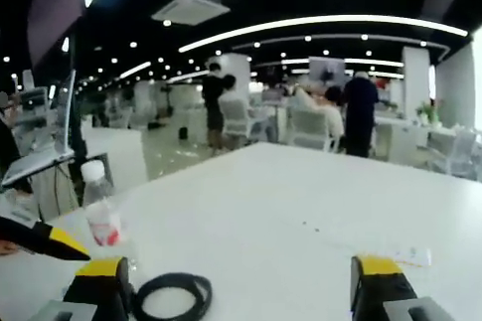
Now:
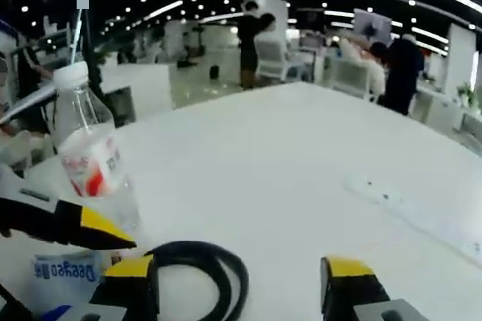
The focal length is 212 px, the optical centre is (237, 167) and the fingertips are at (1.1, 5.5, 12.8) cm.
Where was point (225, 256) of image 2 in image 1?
[198, 279]
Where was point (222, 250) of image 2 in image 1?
[196, 276]
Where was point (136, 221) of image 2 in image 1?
[136, 265]
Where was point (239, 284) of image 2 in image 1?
[207, 295]
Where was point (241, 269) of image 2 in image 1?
[208, 285]
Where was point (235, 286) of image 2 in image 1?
[205, 296]
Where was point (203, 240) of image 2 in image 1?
[184, 271]
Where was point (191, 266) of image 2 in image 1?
[176, 288]
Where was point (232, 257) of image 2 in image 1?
[202, 279]
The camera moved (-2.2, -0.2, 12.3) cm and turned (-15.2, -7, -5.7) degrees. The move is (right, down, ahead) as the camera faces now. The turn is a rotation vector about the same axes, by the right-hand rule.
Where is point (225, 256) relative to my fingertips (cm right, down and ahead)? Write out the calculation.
Same point in image 1: (198, 279)
Lens distortion: too large to triangulate
Depth ≈ 17.4 cm
Right of the camera ≈ -1.1 cm
Down from the camera ≈ 7.8 cm
Offset = (right, down, depth) − fingertips = (-1.1, 7.8, 17.4) − (1.1, 5.5, 12.8) = (-2.2, 2.3, 4.6) cm
Between the fingers? no
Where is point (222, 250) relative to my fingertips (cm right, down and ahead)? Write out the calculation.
Same point in image 1: (196, 276)
Lens distortion: too large to triangulate
Depth ≈ 18.1 cm
Right of the camera ≈ -1.4 cm
Down from the camera ≈ 7.5 cm
Offset = (right, down, depth) − fingertips = (-1.4, 7.5, 18.1) − (1.1, 5.5, 12.8) = (-2.5, 2.0, 5.3) cm
Between the fingers? no
